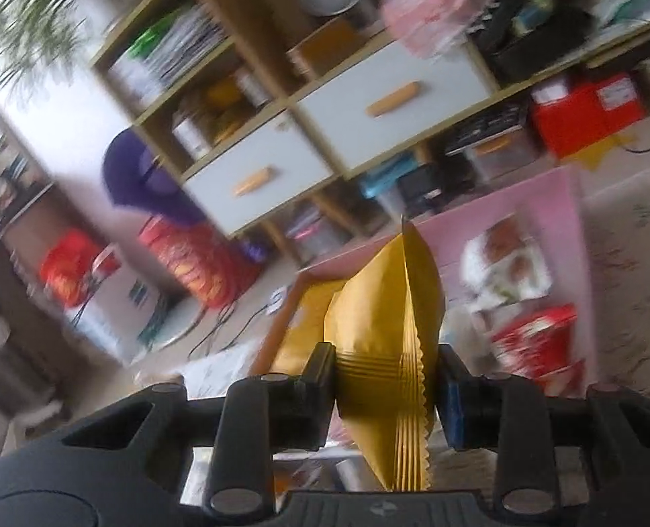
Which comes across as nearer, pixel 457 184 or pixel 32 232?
pixel 457 184

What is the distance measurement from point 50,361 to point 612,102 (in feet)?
8.116

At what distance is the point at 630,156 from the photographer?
0.808m

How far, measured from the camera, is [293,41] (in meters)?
1.065

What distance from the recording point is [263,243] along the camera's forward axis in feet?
4.564

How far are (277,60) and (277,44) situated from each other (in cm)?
4.8

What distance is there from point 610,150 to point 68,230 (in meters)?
1.889

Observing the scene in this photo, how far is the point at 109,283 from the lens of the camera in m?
1.635

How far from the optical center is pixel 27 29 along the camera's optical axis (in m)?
1.059

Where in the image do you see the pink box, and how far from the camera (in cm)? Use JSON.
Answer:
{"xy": [519, 219], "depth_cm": 28.0}

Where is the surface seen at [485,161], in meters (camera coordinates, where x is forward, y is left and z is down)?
(1.049, -0.352, -0.225)

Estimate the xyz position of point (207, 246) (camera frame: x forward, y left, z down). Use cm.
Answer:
(146.8, 35.4, -4.9)

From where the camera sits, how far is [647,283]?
0.791ft

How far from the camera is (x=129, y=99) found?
3.802 ft

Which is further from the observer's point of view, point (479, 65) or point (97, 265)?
point (97, 265)

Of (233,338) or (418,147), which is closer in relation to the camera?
(418,147)

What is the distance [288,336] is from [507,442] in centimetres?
30.7

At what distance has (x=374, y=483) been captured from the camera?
207 millimetres
